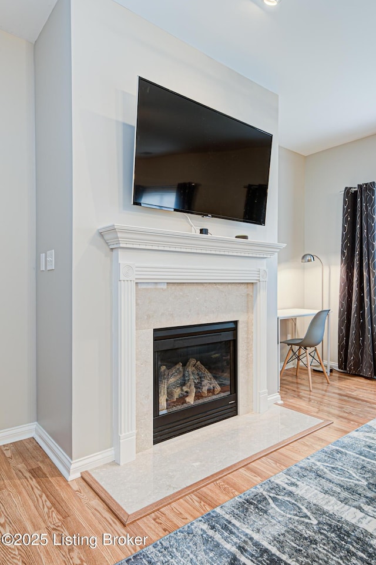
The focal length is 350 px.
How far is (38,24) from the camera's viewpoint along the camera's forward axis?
91.1 inches

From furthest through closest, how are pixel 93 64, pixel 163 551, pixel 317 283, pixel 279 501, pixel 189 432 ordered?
pixel 317 283
pixel 189 432
pixel 93 64
pixel 279 501
pixel 163 551

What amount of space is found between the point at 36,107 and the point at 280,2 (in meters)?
1.73

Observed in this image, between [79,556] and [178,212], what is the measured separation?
188cm

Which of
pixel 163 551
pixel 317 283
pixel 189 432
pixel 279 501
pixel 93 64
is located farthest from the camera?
pixel 317 283

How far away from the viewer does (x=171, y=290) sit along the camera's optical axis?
2340 mm

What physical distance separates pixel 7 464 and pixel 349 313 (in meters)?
3.65

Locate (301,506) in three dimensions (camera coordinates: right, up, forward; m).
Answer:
(0.55, -1.08, 1.68)

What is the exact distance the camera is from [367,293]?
12.7 ft

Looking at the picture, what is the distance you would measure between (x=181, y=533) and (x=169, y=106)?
2.29 m

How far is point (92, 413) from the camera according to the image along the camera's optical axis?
2018 millimetres

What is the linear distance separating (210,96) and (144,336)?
185cm

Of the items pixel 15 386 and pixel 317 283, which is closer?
pixel 15 386

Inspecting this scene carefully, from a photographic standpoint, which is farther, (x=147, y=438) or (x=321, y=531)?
(x=147, y=438)

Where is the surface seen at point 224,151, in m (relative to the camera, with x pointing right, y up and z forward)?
(0.27, 0.95, 2.55)

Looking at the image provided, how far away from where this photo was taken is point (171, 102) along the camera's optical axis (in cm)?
221

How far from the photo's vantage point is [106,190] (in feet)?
6.84

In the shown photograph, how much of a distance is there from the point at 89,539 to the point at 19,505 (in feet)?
1.50

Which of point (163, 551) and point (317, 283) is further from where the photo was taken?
point (317, 283)

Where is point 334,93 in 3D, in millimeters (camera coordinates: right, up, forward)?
(1321, 1700, 3156)

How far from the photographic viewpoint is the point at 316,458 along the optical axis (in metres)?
2.12

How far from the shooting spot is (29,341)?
2500 mm

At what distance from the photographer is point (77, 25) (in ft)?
6.47
